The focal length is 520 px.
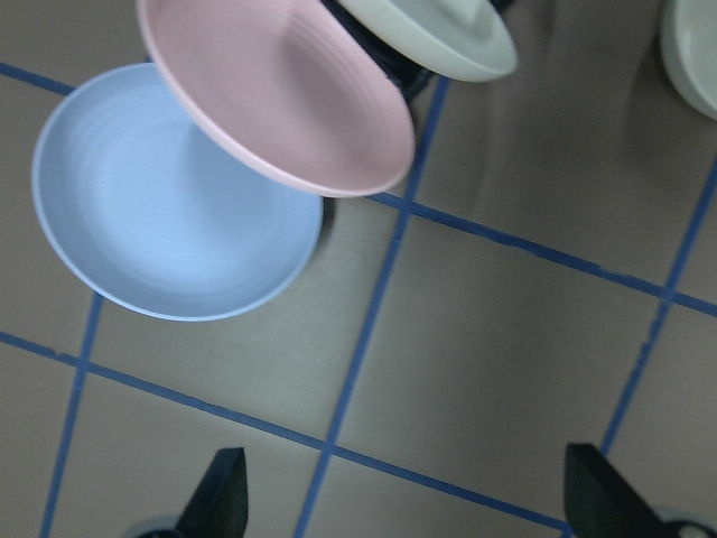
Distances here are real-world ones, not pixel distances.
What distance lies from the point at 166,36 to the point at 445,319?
0.312 metres

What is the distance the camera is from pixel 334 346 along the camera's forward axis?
47.8cm

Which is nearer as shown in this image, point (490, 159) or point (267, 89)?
point (267, 89)

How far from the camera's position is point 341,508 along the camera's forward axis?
50.4cm

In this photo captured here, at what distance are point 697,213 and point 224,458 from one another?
1.507ft

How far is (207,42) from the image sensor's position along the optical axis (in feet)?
1.094

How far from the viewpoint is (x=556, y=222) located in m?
0.452

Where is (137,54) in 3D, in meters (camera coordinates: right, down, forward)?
(-0.191, -0.185, 0.441)

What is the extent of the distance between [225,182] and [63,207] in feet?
0.394

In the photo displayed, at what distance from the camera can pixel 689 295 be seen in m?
0.459

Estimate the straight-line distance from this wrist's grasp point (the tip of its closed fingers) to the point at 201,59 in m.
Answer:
0.270

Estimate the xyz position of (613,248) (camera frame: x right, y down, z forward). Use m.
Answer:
(0.220, -0.020, 0.454)

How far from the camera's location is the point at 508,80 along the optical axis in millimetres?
434

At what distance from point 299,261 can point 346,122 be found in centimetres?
11.3

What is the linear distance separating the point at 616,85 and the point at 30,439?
2.055ft

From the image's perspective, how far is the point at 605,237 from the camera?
453 millimetres

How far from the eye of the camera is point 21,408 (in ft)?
1.635

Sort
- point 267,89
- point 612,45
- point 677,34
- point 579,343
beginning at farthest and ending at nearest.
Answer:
point 579,343 → point 612,45 → point 677,34 → point 267,89

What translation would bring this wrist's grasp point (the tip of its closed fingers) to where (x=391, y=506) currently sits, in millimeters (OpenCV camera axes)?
(17, 170, 342)

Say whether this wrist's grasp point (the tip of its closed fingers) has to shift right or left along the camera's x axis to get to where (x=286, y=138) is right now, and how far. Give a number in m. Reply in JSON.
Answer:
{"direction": "left", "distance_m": 0.063}

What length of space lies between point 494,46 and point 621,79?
0.427ft

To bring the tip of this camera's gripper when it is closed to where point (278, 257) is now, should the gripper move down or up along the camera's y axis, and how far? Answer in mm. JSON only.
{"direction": "up", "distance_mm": 69}

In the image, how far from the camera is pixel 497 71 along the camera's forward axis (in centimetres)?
32.2

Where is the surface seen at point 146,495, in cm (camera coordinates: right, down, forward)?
(-21.1, 22.1, 51.0)

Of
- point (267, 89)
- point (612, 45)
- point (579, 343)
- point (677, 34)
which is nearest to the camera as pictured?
point (267, 89)

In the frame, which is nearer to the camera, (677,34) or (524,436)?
(677,34)
